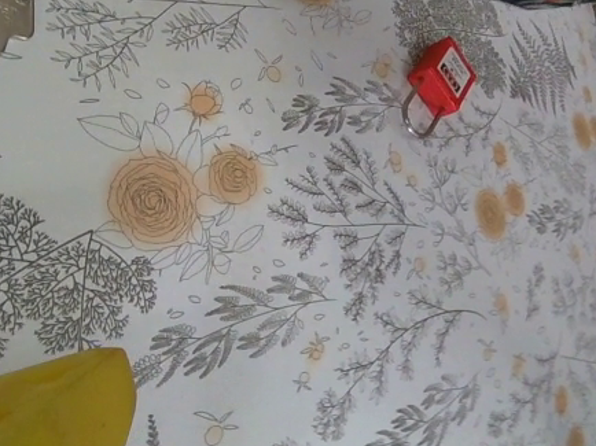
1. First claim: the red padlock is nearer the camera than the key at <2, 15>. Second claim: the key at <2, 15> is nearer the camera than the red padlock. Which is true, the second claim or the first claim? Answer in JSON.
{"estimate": "the second claim"}
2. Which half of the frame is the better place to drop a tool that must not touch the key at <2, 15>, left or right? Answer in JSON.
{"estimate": "right"}
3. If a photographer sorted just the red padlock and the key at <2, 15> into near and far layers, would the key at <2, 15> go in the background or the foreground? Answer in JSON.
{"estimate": "the foreground"}
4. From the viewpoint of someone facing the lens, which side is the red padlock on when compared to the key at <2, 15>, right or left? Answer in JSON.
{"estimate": "left"}
